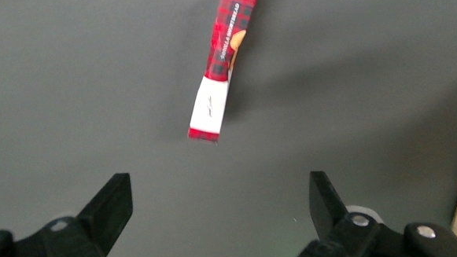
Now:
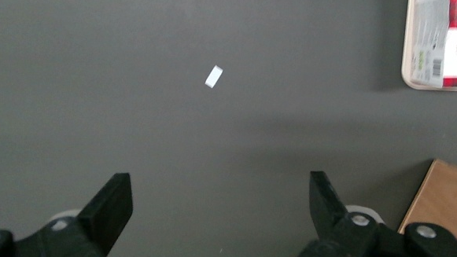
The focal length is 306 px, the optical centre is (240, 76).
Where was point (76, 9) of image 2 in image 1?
[36, 30]
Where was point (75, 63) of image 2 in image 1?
[64, 89]
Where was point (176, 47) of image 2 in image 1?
[167, 31]
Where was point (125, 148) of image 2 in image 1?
[157, 157]
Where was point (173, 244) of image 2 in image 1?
[244, 230]
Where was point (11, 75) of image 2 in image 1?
[3, 127]
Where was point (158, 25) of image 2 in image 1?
[136, 13]
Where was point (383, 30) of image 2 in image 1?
out of view
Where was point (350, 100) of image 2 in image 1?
[388, 19]
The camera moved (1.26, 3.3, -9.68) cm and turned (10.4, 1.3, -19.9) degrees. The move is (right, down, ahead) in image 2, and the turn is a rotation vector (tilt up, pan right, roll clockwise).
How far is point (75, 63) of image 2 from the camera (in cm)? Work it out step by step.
Match in image 1: (64, 89)
Lens distortion: small
Without the rotation = (64, 89) rotated by (-10.4, -1.3, 19.9) degrees = (50, 81)
Disparity in x = 50 - 75 = -25 px
Pixels from centre = 50 - 240 = -190 px
Depth = (focal length * move right - pixels from centre * move ahead) / disparity = (306 * 1.26 - (-190) * (-9.68)) / (-25) = (385.56 - 1839.2) / (-25) = -1453.64 / (-25) = 58.1 cm
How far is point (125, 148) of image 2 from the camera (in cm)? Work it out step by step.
Match in image 1: (157, 157)
Lens distortion: small
Without the rotation = (157, 157) rotated by (-10.4, -1.3, 19.9) degrees = (110, 182)
Disparity in y = 182 - 148 = 34 px
Pixels from centre = 182 - 76 = 106 px
Depth = (focal length * move down - pixels from centre * move ahead) / disparity = (306 * 3.3 - 106 * (-9.68)) / 34 = (1009.8 - (-1026.08)) / 34 = 2035.88 / 34 = 59.9 cm
